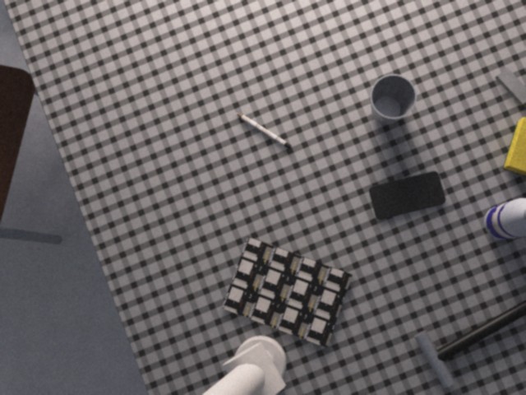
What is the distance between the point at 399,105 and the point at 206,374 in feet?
2.22

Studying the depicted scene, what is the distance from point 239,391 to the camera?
3.266ft

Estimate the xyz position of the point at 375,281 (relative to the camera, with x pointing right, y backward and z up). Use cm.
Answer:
(22.6, -129.7, -16.8)

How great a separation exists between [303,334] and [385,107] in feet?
1.62

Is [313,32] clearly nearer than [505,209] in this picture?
No

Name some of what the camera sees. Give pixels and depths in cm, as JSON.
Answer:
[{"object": "hammer", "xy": [463, 341], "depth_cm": 124.7}, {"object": "pencil", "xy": [265, 131], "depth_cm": 133.8}]

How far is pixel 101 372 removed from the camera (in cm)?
196.0

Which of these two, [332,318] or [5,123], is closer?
[332,318]

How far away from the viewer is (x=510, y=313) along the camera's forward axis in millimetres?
1249

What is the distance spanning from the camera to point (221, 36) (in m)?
1.38

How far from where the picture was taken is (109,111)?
4.507 feet

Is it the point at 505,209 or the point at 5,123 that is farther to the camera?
the point at 5,123

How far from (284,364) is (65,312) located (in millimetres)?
982

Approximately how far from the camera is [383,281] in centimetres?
129.5

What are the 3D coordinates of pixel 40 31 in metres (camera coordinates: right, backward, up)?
(-0.486, -1.405, 0.362)

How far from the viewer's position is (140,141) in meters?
1.36

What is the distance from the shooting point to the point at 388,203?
1.30 meters

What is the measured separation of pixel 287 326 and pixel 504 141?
579mm
